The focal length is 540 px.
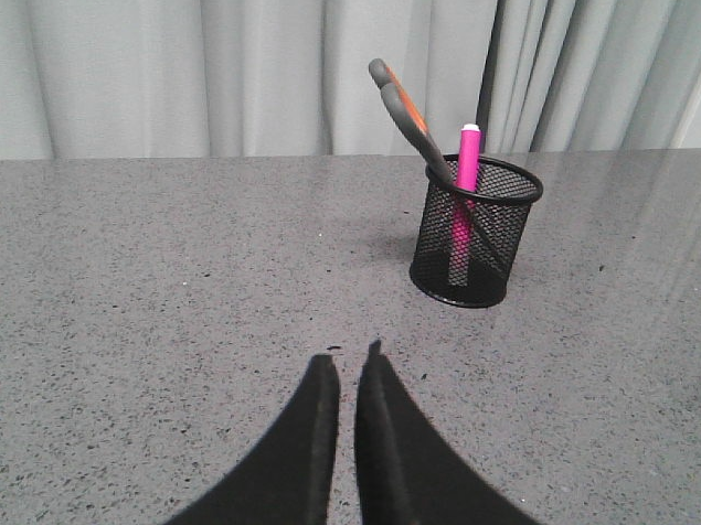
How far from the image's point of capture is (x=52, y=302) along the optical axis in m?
0.371

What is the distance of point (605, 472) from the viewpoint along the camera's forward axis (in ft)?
1.008

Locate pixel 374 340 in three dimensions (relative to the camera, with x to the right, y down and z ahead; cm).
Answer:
(1.7, 5.4, 37.9)

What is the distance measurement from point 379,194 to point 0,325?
1.213 feet

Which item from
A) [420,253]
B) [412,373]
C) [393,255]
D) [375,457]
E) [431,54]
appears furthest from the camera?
[431,54]

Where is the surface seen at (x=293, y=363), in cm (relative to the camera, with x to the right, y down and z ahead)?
(-3.6, 6.4, 34.9)

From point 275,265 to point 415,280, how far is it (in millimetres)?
115

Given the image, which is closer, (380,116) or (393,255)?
(393,255)

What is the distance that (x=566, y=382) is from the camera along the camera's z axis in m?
0.368

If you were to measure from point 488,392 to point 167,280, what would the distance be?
0.791ft

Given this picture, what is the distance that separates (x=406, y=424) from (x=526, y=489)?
241mm

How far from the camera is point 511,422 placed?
33.0 centimetres

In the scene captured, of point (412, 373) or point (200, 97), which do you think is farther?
point (200, 97)

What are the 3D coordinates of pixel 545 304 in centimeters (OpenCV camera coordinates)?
(15.8, 3.4, 44.5)

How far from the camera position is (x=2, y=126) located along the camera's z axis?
1.747ft

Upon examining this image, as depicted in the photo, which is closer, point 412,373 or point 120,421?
point 120,421

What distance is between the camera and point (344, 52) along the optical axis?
63.0cm

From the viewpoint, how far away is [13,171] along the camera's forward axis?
1.729 feet

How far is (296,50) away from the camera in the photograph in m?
0.595

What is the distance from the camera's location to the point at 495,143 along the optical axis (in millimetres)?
791

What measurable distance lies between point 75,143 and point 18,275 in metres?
0.246

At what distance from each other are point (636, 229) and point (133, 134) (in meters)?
0.558

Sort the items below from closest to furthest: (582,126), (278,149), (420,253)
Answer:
(420,253) → (278,149) → (582,126)
